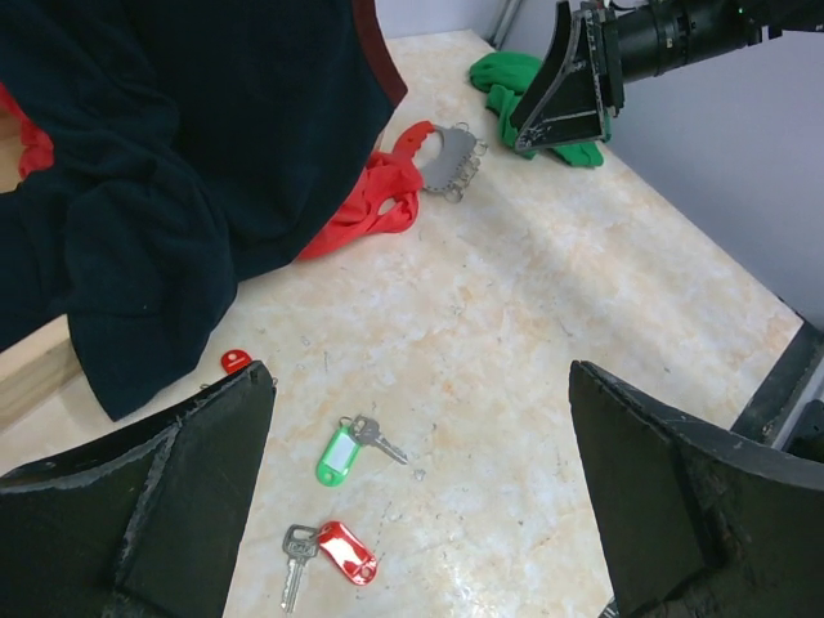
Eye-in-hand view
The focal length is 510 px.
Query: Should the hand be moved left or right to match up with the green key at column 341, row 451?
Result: left
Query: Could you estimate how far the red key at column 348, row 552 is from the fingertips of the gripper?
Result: 9.8 inches
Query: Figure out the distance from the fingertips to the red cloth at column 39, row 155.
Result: 16.6 inches
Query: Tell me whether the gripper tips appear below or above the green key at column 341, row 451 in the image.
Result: above
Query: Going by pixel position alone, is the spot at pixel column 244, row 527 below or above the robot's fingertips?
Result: below
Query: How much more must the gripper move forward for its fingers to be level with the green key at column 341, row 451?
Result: 3.3 inches
